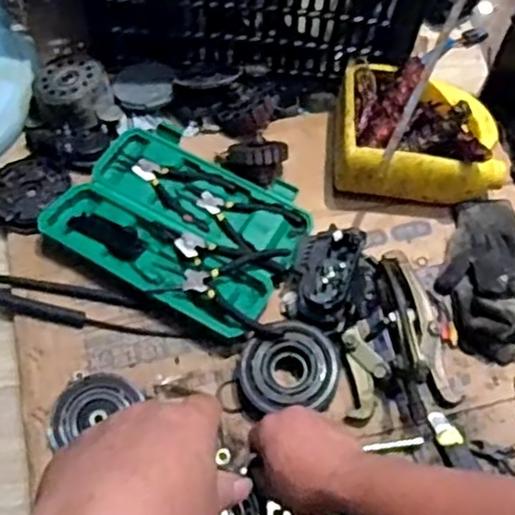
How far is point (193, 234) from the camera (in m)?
0.900
